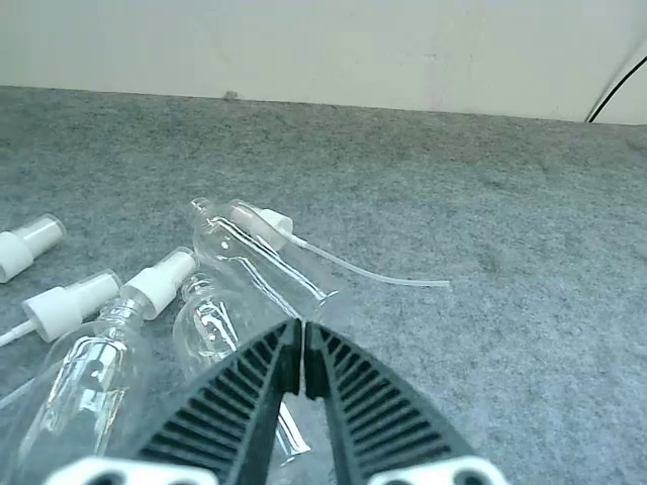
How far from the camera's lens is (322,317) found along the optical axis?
24.3cm

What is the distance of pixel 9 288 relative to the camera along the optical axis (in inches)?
9.39

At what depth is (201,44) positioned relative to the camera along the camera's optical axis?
1.297 ft

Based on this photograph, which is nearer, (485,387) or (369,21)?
(485,387)

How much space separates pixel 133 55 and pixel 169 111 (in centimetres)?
5.7

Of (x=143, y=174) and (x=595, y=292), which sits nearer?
(x=595, y=292)

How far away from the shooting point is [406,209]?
0.337m

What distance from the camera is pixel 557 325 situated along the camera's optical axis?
270mm

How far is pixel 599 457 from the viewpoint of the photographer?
0.212m

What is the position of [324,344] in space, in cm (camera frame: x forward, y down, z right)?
(11.6, 2.6, -0.3)

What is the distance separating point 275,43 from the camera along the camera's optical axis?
403mm

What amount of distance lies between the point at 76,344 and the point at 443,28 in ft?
1.263

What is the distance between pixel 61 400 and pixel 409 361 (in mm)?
158

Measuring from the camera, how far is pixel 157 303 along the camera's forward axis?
0.226 metres

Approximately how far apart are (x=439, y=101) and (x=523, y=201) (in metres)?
0.154

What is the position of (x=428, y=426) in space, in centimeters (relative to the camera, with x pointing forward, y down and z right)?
(8.7, 3.5, 1.8)

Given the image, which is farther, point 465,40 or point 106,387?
point 465,40

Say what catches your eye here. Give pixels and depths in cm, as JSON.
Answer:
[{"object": "long tube", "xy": [278, 225], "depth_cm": 27.8}, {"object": "pale wall", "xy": [324, 45], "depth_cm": 41.0}]
